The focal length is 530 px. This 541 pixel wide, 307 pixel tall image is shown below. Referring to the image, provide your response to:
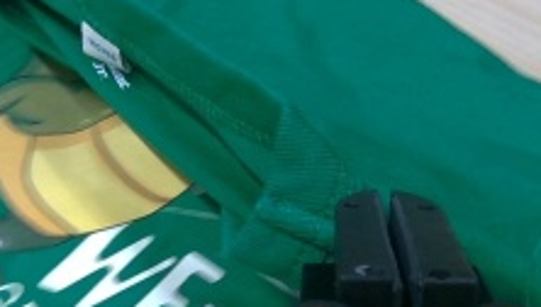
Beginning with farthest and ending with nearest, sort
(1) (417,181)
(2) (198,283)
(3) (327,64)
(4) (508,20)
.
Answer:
(4) (508,20)
(3) (327,64)
(1) (417,181)
(2) (198,283)

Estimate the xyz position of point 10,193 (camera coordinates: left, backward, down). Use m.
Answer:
(0.081, -0.177, 0.013)

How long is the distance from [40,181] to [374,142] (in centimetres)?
11.1

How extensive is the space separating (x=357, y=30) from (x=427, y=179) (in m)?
0.079

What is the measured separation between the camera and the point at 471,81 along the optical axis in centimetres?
20.5

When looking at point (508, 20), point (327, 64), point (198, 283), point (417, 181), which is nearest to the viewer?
point (198, 283)

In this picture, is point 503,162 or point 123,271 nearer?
point 123,271

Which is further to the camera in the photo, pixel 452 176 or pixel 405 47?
pixel 405 47

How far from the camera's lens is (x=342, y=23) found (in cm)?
22.6

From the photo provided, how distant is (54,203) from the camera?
17.4 centimetres

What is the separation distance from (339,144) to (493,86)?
71 millimetres

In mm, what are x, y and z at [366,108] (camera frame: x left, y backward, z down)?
(-36, -196, -17)

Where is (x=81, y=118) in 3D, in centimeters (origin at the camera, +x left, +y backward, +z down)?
(6.6, -19.6, -1.2)

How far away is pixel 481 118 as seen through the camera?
0.631 feet

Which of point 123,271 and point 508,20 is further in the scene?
point 508,20

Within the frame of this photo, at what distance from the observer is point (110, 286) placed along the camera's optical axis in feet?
0.510

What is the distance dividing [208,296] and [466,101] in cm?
12.1

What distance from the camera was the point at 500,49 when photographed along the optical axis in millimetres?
220

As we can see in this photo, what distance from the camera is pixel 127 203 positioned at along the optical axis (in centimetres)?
17.3

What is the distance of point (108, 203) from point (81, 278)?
2.6cm

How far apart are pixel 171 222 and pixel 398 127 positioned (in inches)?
3.37

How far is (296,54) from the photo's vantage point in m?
0.214

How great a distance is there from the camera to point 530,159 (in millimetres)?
178
